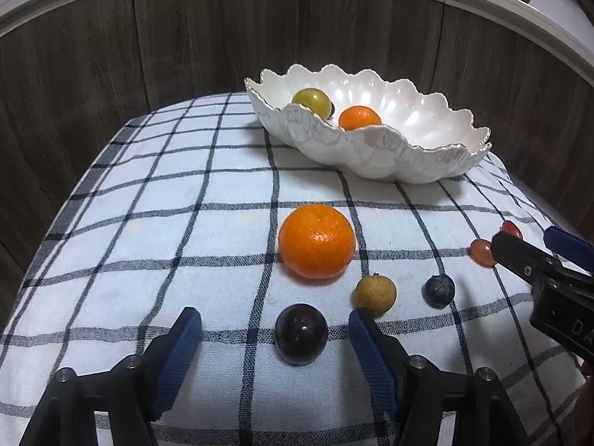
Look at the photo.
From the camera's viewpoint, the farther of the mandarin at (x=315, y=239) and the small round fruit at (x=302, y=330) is the mandarin.
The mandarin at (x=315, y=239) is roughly 4.3 cm across.
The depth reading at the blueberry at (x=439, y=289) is 13.1 cm.
